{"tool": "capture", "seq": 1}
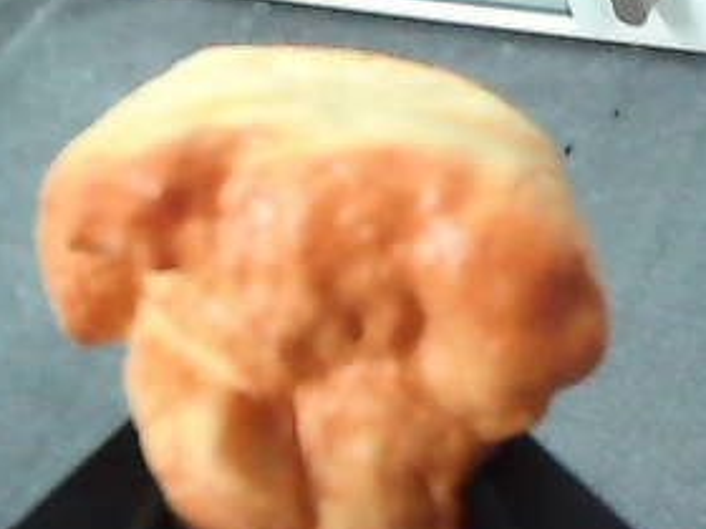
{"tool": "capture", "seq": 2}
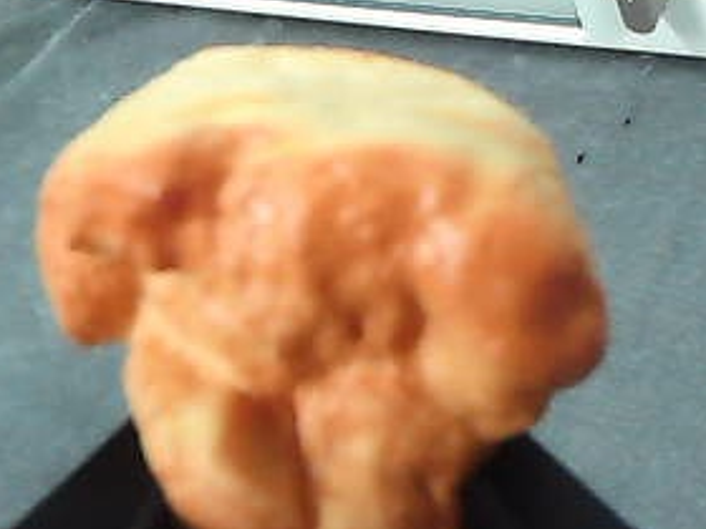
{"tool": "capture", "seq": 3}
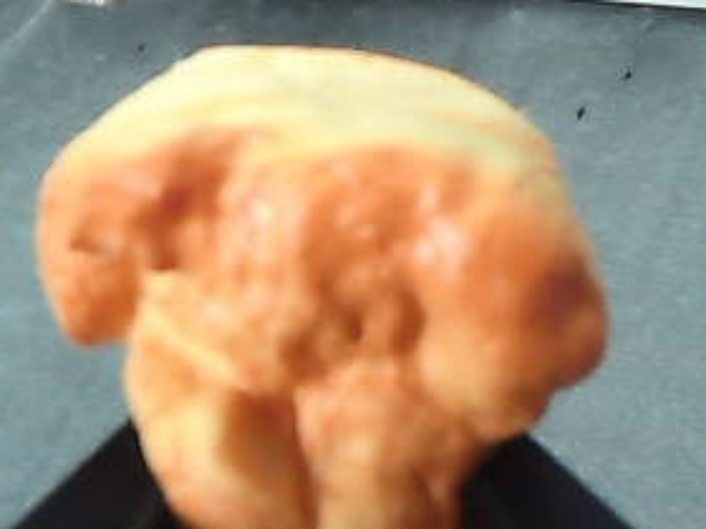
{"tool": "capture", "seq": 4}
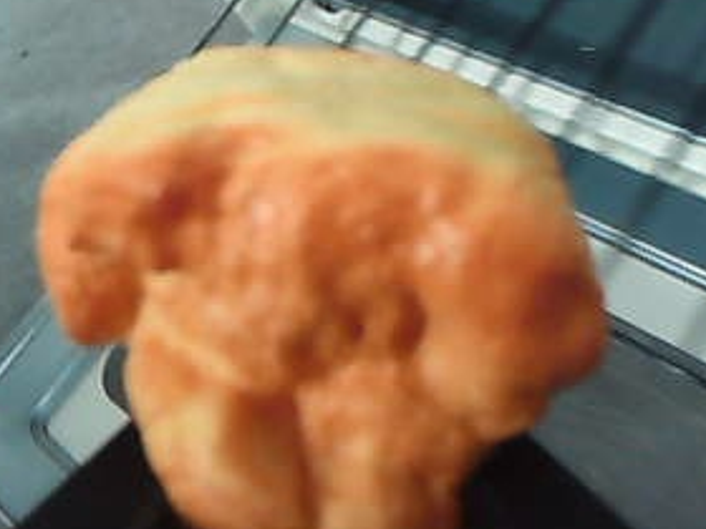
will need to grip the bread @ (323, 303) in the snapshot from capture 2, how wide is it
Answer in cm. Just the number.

3.9

